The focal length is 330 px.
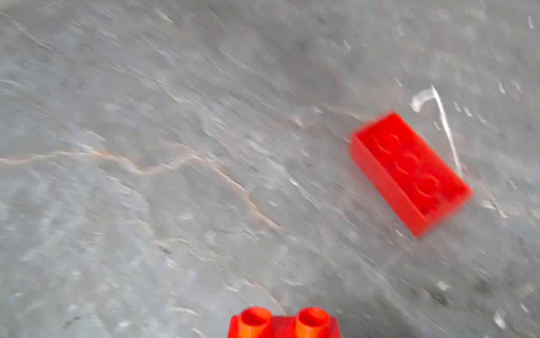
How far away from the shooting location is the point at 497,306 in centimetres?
16.0

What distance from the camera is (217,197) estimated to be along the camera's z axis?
215 mm

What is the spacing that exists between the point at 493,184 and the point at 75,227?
0.264 meters

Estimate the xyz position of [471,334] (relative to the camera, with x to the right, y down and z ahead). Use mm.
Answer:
(100, 77, 154)

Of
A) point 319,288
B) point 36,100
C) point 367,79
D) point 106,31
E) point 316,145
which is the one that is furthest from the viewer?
point 106,31

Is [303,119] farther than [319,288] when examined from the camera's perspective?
Yes

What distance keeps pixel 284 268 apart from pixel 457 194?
0.101 m

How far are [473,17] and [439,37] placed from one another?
40 mm

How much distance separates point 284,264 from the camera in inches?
7.28

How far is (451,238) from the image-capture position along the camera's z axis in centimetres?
18.2

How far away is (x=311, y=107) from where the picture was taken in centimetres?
24.9

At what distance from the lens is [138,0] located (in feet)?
1.168

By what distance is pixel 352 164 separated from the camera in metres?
0.217

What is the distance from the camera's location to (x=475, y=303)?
6.36 inches

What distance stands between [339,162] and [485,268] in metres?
0.101

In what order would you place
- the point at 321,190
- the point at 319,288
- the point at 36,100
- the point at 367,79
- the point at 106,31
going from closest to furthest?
the point at 319,288
the point at 321,190
the point at 367,79
the point at 36,100
the point at 106,31

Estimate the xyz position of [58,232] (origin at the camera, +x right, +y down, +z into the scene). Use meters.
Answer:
(-0.133, 0.038, 0.214)

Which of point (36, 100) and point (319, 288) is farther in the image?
point (36, 100)

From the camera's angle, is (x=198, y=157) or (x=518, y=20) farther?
(x=518, y=20)

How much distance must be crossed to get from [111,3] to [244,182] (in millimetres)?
259

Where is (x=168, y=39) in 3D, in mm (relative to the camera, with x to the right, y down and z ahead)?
(-91, -107, 313)

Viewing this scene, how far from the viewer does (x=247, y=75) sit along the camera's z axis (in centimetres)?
27.6

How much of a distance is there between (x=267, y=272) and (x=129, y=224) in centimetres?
9.3
